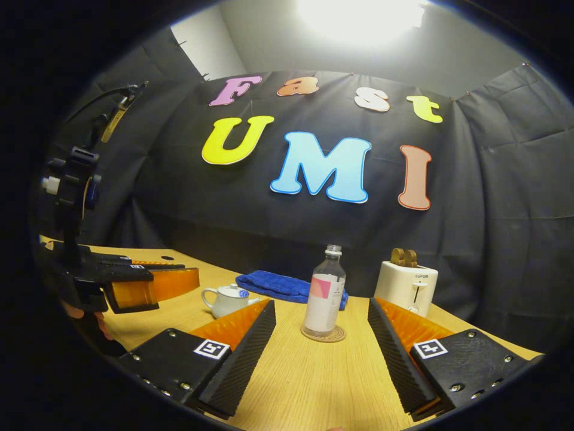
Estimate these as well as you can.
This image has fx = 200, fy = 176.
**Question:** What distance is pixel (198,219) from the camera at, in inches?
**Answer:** Its depth is about 28.6 inches.

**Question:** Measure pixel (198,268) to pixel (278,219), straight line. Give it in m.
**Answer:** It comes to 0.356 meters.

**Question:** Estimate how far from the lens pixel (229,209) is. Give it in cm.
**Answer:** Roughly 70.1 centimeters from the viewpoint.

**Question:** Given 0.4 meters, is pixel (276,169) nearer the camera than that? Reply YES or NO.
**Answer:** NO

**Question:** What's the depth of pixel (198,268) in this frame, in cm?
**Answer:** Roughly 60.7 centimeters from the viewpoint.

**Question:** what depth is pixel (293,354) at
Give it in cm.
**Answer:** I'd say 21.4 centimeters.

